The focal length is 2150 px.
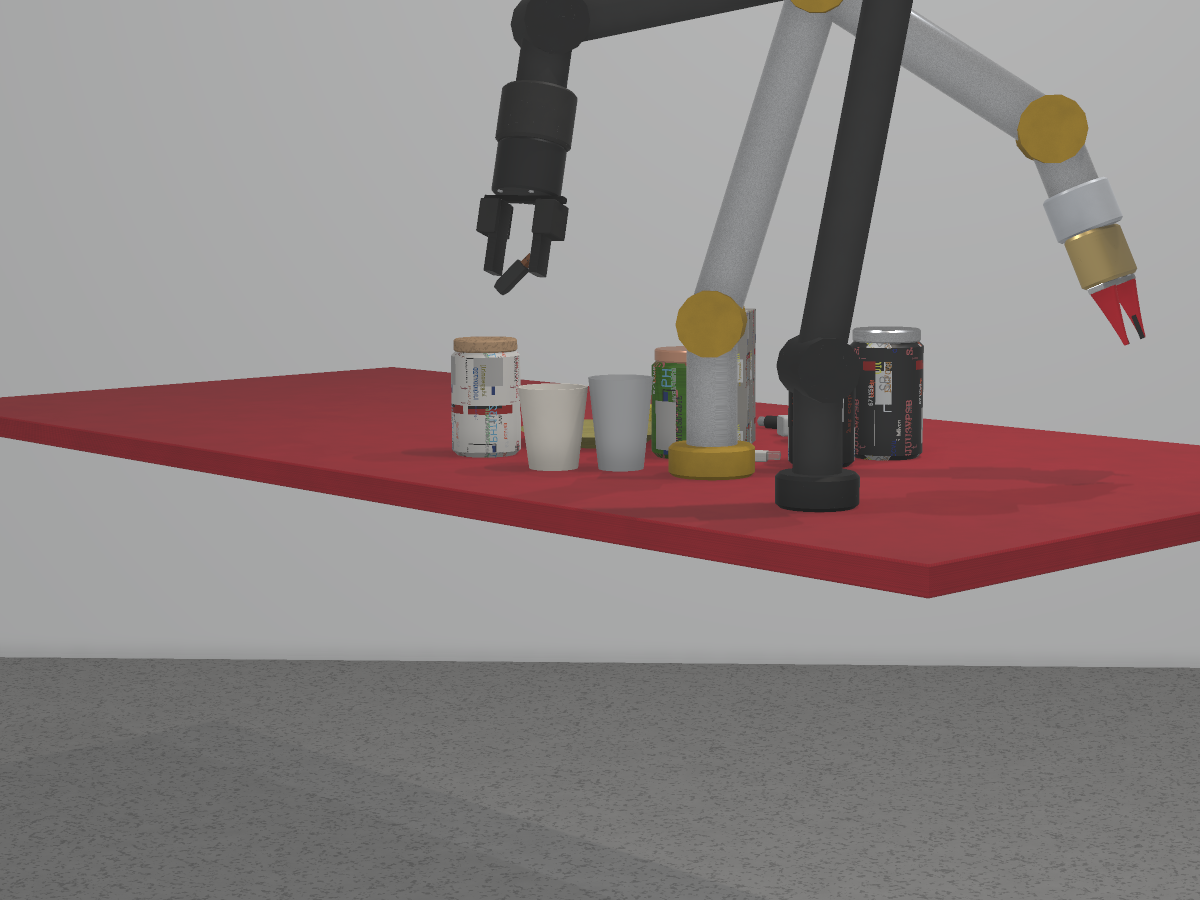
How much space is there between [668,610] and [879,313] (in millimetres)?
857

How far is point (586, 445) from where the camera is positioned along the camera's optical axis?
8.726ft

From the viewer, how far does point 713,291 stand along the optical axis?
92.68 inches

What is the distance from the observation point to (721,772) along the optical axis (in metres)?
4.17

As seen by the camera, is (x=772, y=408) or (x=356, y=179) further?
(x=356, y=179)

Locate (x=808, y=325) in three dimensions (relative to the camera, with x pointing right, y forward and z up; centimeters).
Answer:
(20.7, 214.4, 12.4)

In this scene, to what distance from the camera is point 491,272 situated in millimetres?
2090

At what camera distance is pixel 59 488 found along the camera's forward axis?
5166 millimetres

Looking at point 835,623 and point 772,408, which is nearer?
point 772,408

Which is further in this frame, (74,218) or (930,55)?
(74,218)

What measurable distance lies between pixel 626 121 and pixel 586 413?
6.667 ft

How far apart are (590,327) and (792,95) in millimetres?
2716

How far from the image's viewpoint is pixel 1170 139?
16.065 feet

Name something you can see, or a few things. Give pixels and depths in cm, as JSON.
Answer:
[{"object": "jar", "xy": [889, 393], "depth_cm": 251.8}, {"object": "plug", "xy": [766, 455], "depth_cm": 252.6}]

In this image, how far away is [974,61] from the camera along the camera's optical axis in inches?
91.37

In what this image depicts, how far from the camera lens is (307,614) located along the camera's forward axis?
5.17m

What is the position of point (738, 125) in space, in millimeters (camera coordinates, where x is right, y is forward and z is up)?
(319, 4956, 747)

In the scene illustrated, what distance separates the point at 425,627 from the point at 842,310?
3136 mm
